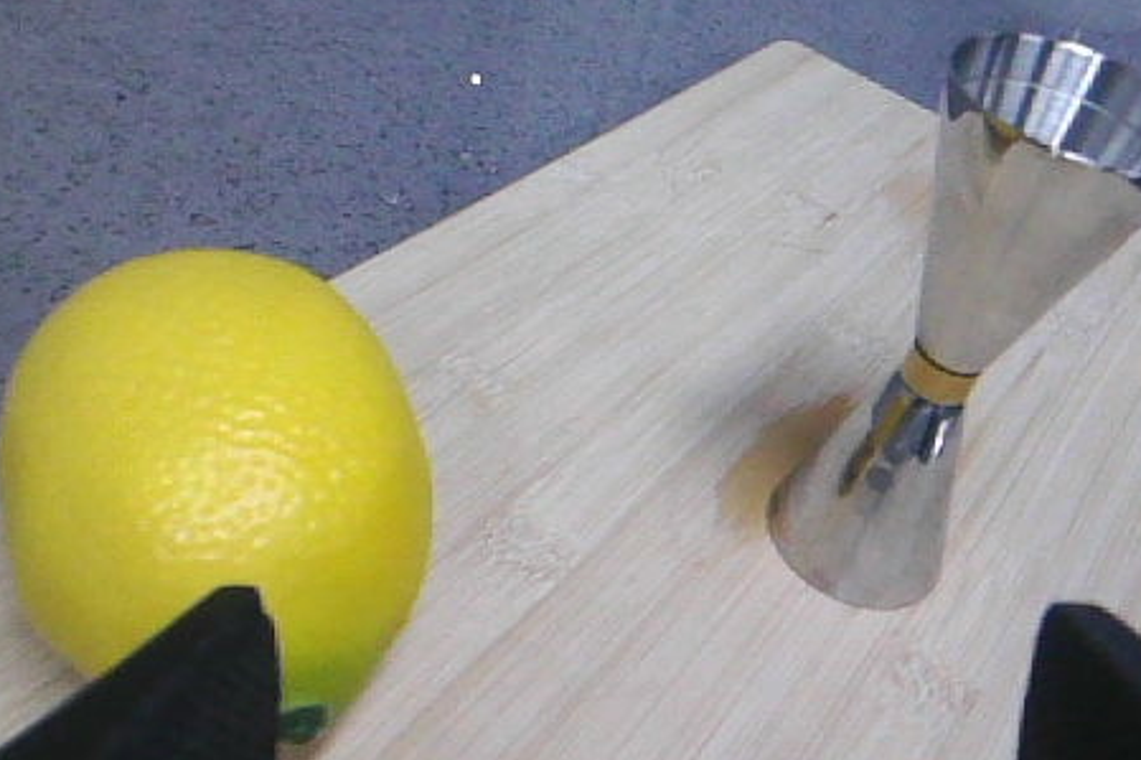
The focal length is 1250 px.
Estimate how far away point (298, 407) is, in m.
0.192
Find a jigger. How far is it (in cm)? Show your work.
Pixel: (966, 352)
Opposite edges: (785, 562), (1111, 59)
Size in pixels = √((1111 − 785)² + (562 − 59)²) = 599 px
Real size ≈ 12.2 cm
Depth = focal length × real size / size in pixels = 1250 × 12.2 / 599 = 25.5 cm
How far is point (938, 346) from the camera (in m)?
0.240
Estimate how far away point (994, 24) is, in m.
0.602
